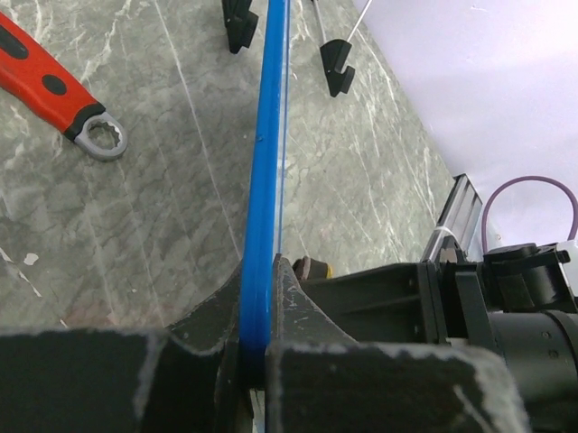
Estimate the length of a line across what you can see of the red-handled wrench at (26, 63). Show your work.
Actual size ~ 3.5 cm
Opposite edges: (4, 89), (41, 47)
Size in the image = sqrt((41 - 4)**2 + (89 - 47)**2) = 56 px
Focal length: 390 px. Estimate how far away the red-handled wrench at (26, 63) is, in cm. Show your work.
Depth = focal length * actual size / size in the image = 390 * 3.5 / 56 = 24.4 cm
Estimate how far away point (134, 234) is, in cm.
25.9
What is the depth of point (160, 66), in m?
0.315
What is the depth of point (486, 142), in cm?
66.2
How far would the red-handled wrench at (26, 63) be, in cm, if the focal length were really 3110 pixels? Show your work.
Depth = focal length * actual size / size in the image = 3110 * 3.5 / 56 = 194.4 cm
